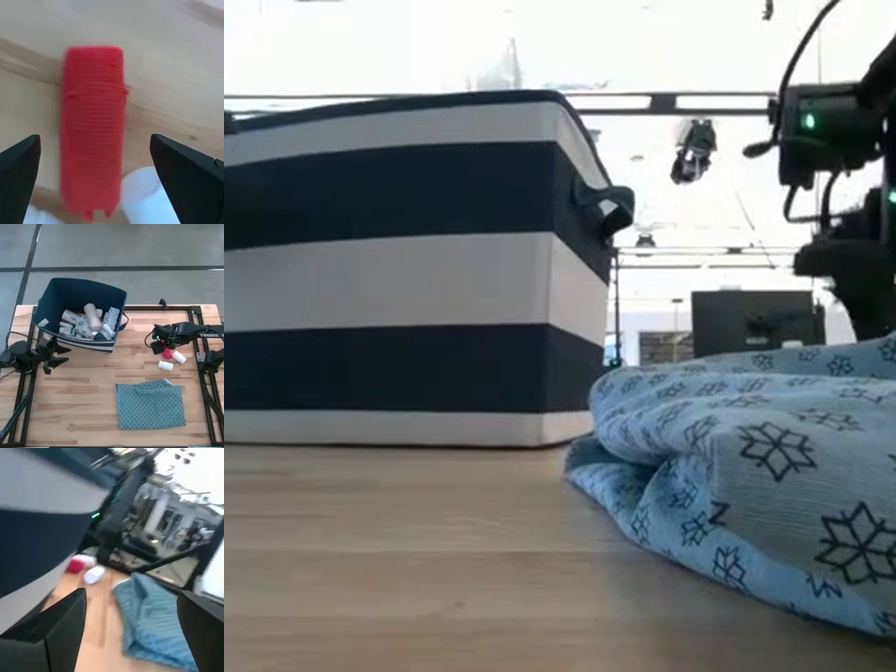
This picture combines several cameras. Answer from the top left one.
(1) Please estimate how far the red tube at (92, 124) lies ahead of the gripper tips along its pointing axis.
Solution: about 2.1cm
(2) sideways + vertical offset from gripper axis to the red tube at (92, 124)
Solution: 0.4cm to the left, 0.4cm up
